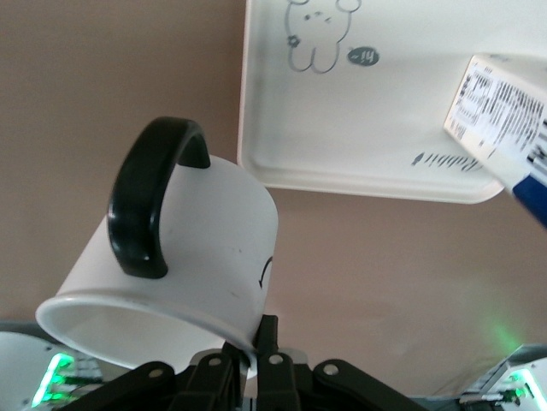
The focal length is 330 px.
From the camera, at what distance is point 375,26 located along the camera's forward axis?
0.271m

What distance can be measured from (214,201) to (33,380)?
58.8 cm

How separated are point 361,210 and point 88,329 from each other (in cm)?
31.6

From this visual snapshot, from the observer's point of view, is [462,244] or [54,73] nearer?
[54,73]

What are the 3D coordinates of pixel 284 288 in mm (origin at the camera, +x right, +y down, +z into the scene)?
(12, 120, 497)

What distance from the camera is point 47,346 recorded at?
1.817ft

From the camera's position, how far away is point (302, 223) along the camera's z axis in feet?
1.348

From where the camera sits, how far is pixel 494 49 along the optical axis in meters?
0.286

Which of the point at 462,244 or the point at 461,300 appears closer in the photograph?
the point at 462,244

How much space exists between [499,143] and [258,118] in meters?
0.206

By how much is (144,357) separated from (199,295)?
0.275ft

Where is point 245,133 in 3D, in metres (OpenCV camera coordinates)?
(-0.030, -0.074, 0.324)

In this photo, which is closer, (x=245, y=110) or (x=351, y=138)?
(x=245, y=110)

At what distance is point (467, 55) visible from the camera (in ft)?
0.945

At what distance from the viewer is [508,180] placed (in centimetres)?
25.4

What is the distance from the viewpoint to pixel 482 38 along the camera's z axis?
280 millimetres

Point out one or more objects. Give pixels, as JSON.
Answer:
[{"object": "white mug", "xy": [167, 258]}]

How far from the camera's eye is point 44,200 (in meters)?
0.374
